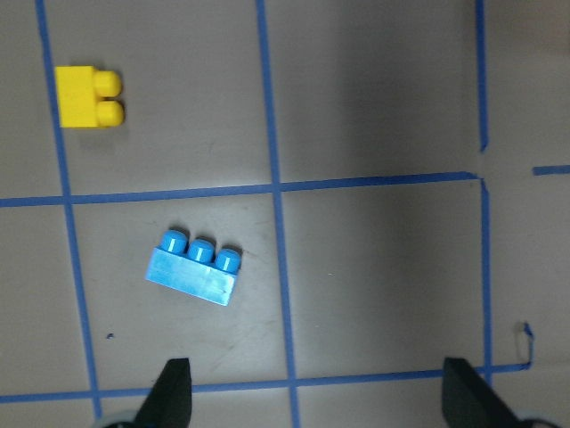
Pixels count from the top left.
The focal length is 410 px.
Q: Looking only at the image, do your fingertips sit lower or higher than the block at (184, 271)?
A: lower
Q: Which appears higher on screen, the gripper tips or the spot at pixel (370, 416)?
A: the gripper tips
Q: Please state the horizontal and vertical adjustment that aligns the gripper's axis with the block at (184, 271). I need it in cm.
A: left: 12.8 centimetres, then down: 3.8 centimetres
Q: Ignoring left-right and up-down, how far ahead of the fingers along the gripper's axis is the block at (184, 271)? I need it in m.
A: about 0.294 metres
